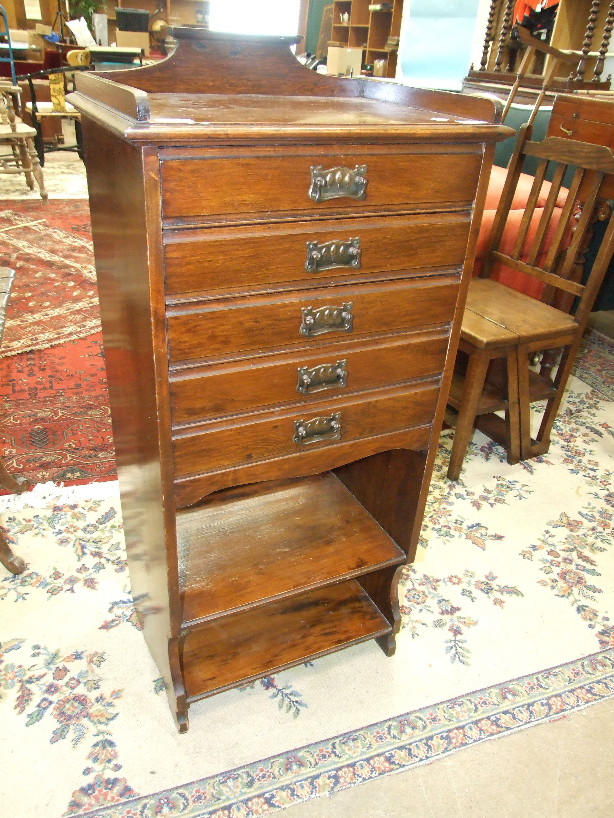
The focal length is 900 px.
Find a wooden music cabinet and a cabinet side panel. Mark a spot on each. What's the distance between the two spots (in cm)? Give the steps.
Wooden music cabinet: at (277, 343), depth ~ 135.4 cm
Cabinet side panel: at (136, 374), depth ~ 139.4 cm
Gap across the image ~ 22.4 cm
Depth gap = 139.4 - 135.4 = 4.0 cm
Total distance = sqrt(gap across the image**2 + depth gap**2) = sqrt(22.4**2 + 4.0**2) = 22.8 cm
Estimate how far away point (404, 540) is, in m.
1.746
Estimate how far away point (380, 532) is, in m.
1.783
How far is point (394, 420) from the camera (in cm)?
154.5
